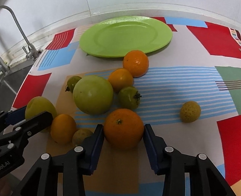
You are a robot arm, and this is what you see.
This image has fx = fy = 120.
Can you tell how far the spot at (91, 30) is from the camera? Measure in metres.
Approximately 0.273 m.

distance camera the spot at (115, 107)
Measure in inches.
It's 6.1 in away.

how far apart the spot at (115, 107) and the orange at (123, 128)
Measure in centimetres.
Estimated: 5.8 cm.

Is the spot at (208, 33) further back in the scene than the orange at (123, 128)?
yes

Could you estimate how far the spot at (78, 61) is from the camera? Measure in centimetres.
Looks like 22.9 cm.

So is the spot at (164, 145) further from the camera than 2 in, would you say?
yes

